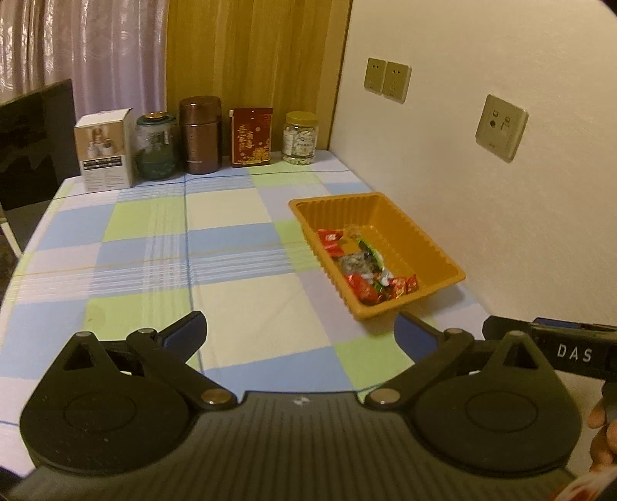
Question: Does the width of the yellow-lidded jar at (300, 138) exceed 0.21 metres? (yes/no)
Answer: no

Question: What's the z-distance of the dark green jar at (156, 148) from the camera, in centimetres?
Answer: 61.4 centimetres.

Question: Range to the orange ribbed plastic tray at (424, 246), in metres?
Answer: Estimated at 0.475 metres.

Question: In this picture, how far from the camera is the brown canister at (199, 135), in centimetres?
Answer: Somewhere near 64.6 centimetres.

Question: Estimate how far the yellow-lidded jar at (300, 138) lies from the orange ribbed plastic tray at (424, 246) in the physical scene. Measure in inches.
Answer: My estimate is 17.9 inches.

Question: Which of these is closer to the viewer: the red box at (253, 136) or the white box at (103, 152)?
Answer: Should be the white box.

